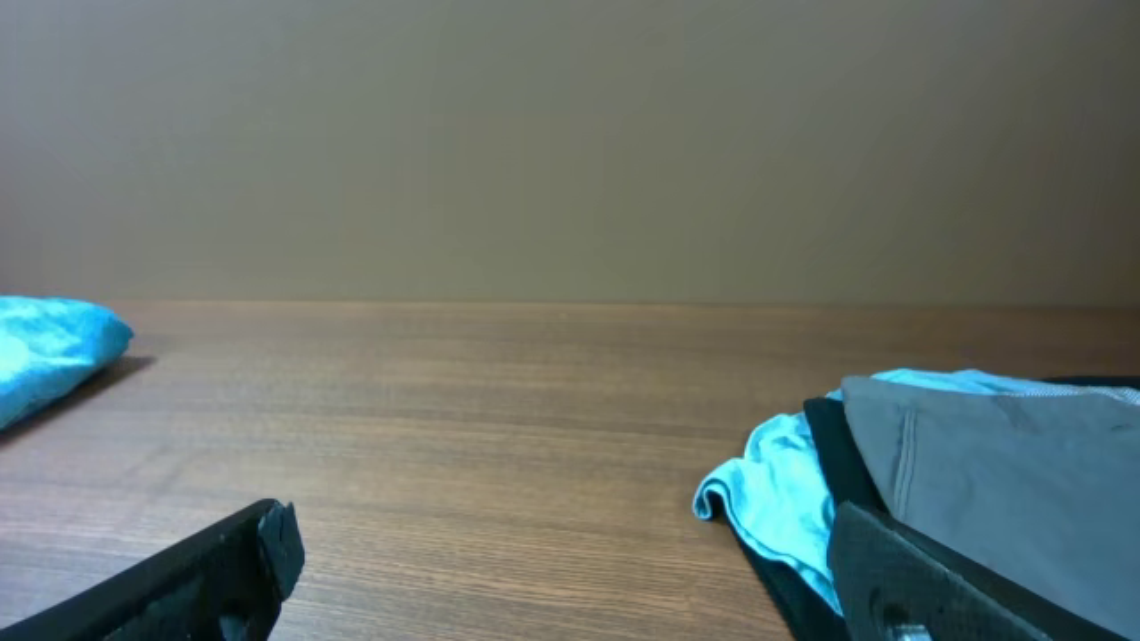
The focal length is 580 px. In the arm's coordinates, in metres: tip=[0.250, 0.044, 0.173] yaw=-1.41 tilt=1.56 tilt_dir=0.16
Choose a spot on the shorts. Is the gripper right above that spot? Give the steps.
Shorts: at (1016, 465)
Spot straight below the gripper: below the picture
Error right in the picture ≈ 0.248 m
Error up in the picture ≈ 0.190 m
Picture right, in the arm's axes = (cos(yaw), sin(yaw)) = (cos(-1.41), sin(-1.41)) = (0.160, -0.987)
Picture up, in the arm's axes = (-sin(yaw), cos(yaw)) = (0.987, 0.160)
Move = error right × picture right + error up × picture up = 0.248 × (0.160, -0.987) + 0.190 × (0.987, 0.160) = (0.227, -0.214) m
Target = tip + move = (0.250, 0.044) + (0.227, -0.214) = (0.477, -0.170) m
Distance to move = √(0.227² + (-0.214)²) = 0.312 m
Lined up (within 0.02 m)? 0.312 ≥ 0.02, so no
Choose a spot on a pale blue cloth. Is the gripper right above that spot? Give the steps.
Pale blue cloth: at (773, 490)
Spot straight below the gripper: below the picture
Error right in the picture ≈ 0.109 m
Error up in the picture ≈ 0.186 m
Picture right, in the arm's axes = (cos(yaw), sin(yaw)) = (cos(-1.41), sin(-1.41)) = (0.160, -0.987)
Picture up, in the arm's axes = (-sin(yaw), cos(yaw)) = (0.987, 0.160)
Move = error right × picture right + error up × picture up = 0.109 × (0.160, -0.987) + 0.186 × (0.987, 0.160) = (0.201, -0.078) m
Target = tip + move = (0.250, 0.044) + (0.201, -0.078) = (0.451, -0.034) m
Distance to move = √(0.201² + (-0.078)²) = 0.216 m
Lined up (within 0.02 m)? 0.216 ≥ 0.02, so no
